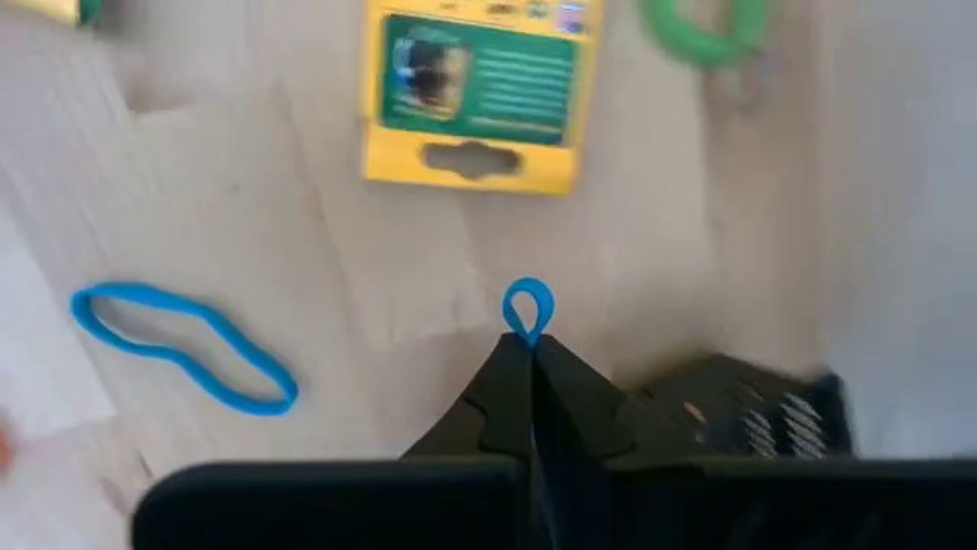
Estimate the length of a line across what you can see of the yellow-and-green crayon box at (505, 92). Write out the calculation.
Actual size ~ 7.1 cm
Opposite edges: (363, 86), (588, 97)
Size in pixels = sqrt((588 - 363)**2 + (97 - 86)**2) = 225 px
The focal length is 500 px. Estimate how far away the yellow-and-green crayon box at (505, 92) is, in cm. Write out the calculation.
Depth = focal length * actual size / size in pixels = 500 * 7.1 / 225 = 15.8 cm
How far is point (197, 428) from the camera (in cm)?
18.5
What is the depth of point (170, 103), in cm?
15.5
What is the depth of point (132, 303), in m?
0.170
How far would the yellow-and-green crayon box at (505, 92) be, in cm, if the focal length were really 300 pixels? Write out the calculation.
Depth = focal length * actual size / size in pixels = 300 * 7.1 / 225 = 9.5 cm
